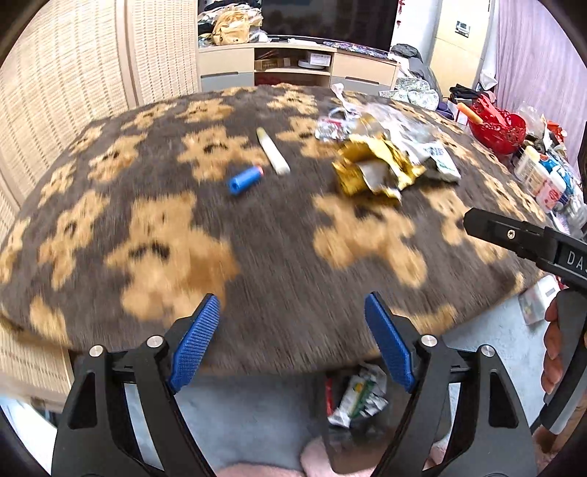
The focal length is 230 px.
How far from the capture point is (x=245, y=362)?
0.398 ft

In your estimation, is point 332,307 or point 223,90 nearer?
point 332,307

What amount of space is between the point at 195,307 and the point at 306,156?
0.198 metres

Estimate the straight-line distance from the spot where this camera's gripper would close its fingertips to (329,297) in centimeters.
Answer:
3.0

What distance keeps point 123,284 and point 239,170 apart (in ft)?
0.519

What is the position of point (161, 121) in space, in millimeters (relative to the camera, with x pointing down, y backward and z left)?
(-207, -318, 240)

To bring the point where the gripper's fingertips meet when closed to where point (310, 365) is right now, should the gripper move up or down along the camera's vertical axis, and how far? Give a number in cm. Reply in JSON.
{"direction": "down", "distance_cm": 4.7}

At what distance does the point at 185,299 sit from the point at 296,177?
0.506 feet

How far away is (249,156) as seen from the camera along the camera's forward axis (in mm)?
244

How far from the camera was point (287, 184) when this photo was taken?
0.706ft

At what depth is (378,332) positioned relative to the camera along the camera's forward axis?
0.094 meters

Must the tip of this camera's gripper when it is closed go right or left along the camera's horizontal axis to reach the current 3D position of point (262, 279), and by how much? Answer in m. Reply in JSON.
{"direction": "left", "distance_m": 0.022}

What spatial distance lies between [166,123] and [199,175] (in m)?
0.203

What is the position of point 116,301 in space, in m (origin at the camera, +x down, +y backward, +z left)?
(0.049, -0.127, 0.135)

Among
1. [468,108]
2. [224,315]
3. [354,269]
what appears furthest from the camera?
[468,108]

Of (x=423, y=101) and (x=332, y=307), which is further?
(x=423, y=101)

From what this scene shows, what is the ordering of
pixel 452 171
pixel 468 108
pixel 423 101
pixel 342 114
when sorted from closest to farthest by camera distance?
pixel 452 171 < pixel 342 114 < pixel 468 108 < pixel 423 101

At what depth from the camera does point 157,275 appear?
5.71 inches

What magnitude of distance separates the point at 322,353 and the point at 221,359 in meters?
0.063

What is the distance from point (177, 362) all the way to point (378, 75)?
1747 mm

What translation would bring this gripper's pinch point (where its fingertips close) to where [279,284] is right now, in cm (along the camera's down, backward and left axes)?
(-0.2, -2.0, 1.0)

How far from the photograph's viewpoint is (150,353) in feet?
0.205

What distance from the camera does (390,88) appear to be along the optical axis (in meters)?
1.280

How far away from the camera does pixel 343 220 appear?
19.1 cm

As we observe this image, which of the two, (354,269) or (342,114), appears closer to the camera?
(354,269)

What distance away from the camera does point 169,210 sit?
0.184 meters

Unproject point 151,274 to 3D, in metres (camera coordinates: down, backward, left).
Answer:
(0.029, -0.145, 0.108)
